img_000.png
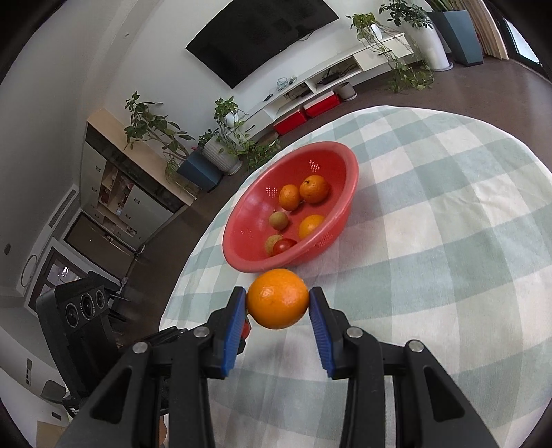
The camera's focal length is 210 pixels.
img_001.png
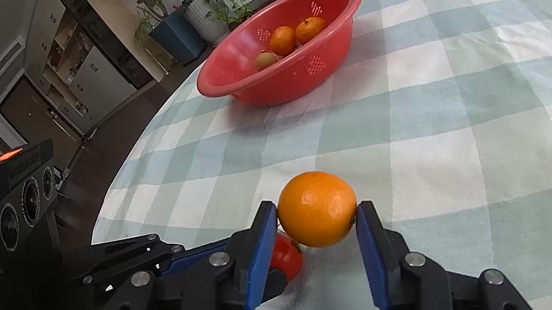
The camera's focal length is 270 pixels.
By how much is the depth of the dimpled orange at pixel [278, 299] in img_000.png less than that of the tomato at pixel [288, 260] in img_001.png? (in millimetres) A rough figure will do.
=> 24 mm
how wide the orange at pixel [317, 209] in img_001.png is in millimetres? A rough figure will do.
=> 35 mm
